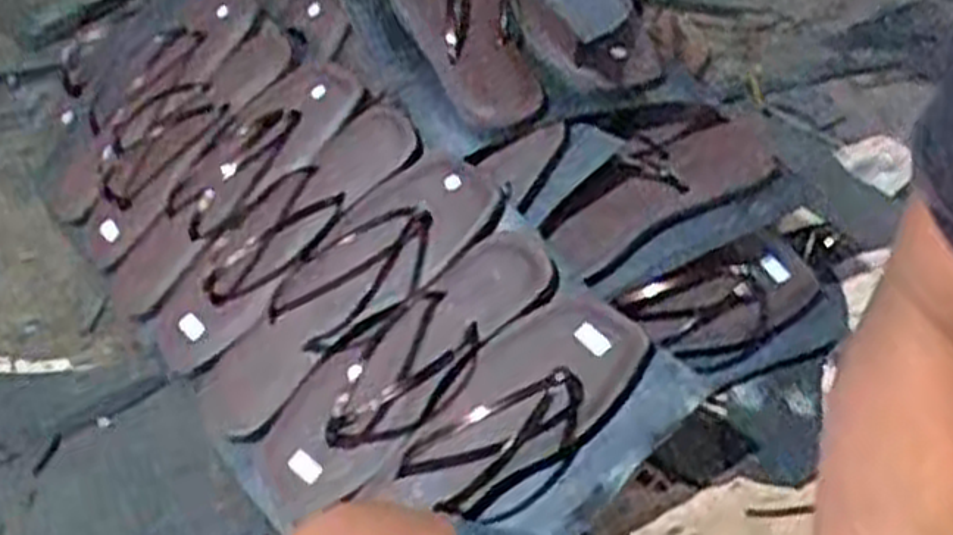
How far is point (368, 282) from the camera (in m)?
0.791
